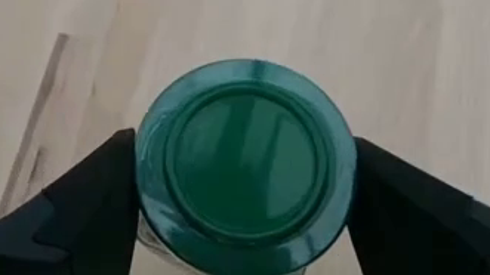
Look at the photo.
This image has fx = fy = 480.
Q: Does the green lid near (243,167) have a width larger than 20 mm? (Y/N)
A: Y
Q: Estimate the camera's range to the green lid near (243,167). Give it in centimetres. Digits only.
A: 9.4
